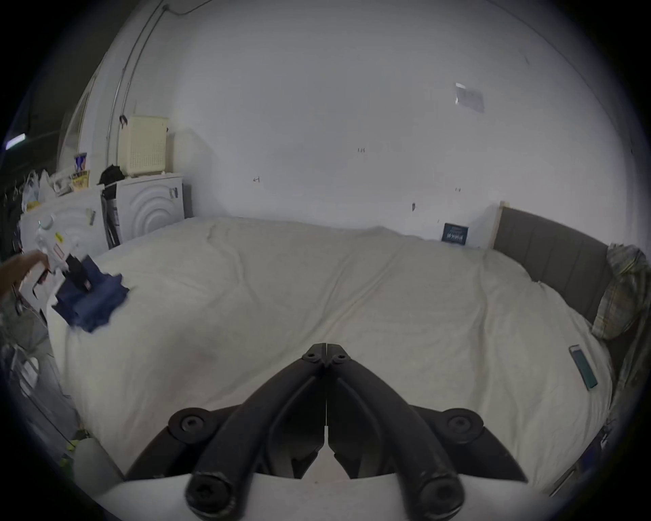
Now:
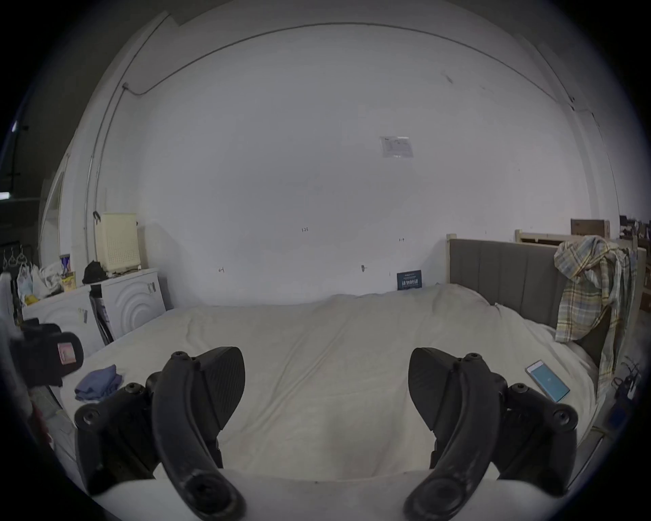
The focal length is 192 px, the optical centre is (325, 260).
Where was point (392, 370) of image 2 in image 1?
[460, 308]
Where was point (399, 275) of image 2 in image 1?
[447, 225]
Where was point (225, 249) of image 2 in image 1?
[266, 157]
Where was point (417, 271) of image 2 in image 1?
[464, 228]
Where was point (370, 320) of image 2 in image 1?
[423, 257]
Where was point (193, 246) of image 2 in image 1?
[228, 152]
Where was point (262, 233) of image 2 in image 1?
[312, 146]
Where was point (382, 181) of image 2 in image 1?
[451, 126]
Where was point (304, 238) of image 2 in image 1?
[359, 160]
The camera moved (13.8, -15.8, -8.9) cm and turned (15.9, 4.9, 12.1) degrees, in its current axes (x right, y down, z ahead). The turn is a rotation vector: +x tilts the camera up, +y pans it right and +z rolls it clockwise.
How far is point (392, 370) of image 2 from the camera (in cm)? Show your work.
In image 1: (460, 308)
Lens distortion: too large to triangulate
Depth: about 47.1 cm
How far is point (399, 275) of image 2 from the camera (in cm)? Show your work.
In image 1: (447, 225)
Lens distortion: too large to triangulate
Depth: about 120.2 cm
